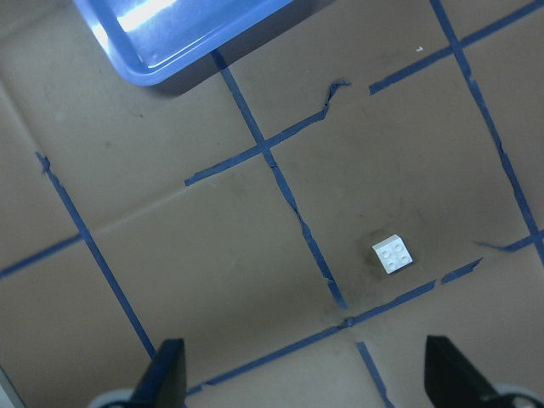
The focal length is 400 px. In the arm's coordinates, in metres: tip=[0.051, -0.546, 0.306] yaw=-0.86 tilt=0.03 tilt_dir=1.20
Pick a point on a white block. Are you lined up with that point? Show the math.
White block: at (392, 251)
Spot straight below the gripper: (288, 230)
Error right in the picture ≈ 0.117 m
Error up in the picture ≈ -0.022 m
Picture right, in the arm's axes = (cos(yaw), sin(yaw)) = (cos(-0.86), sin(-0.86)) = (0.652, -0.758)
Picture up, in the arm's axes = (-sin(yaw), cos(yaw)) = (0.758, 0.652)
Move = error right × picture right + error up × picture up = 0.117 × (0.652, -0.758) + (-0.022) × (0.758, 0.652) = (0.060, -0.103) m
Target = tip + move = (0.051, -0.546) + (0.060, -0.103) = (0.111, -0.649) m
Length of the move = √(0.060² + (-0.103)²) = 0.119 m
Lined up (within 0.02 m)? 0.119 ≥ 0.02, so no
